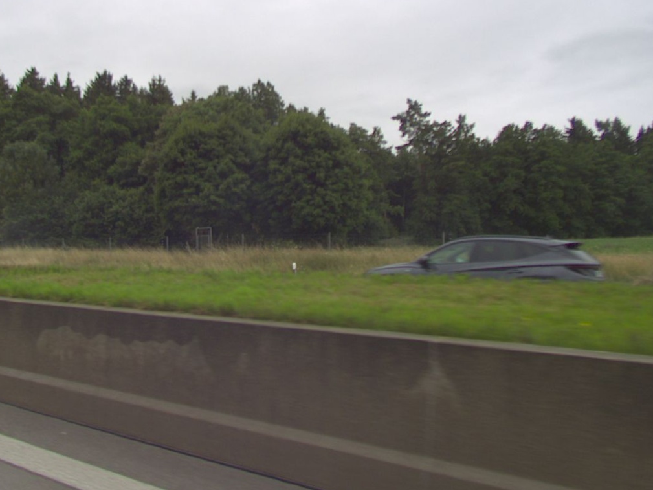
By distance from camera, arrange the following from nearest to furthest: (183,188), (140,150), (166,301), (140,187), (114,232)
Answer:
(166,301)
(183,188)
(114,232)
(140,187)
(140,150)

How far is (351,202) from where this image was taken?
1660 inches

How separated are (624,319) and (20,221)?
203 feet

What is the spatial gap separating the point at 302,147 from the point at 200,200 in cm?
728

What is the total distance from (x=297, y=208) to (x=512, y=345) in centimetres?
3682

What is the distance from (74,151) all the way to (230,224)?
32078mm

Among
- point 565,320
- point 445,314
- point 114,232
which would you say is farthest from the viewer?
point 114,232

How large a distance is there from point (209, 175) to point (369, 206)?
10.9 meters

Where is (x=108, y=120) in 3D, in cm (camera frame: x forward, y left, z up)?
(6252, 2194, 1226)

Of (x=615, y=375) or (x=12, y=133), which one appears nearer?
(x=615, y=375)

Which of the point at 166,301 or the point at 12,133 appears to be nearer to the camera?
the point at 166,301

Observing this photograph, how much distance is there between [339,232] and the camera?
137ft

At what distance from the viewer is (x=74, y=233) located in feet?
181

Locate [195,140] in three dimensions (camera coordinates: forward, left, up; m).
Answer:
(41.49, 8.55, 6.65)

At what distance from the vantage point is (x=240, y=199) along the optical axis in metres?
41.4

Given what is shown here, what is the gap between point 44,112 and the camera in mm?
72521

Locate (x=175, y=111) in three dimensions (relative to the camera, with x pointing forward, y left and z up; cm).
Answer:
(5859, 1405, 1212)

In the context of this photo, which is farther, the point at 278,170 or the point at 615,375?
the point at 278,170

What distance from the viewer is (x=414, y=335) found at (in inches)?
155

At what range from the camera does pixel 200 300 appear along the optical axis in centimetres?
545

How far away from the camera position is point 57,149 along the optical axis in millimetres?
74279

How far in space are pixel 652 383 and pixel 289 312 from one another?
6.86 feet

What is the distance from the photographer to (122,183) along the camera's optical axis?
5904 cm
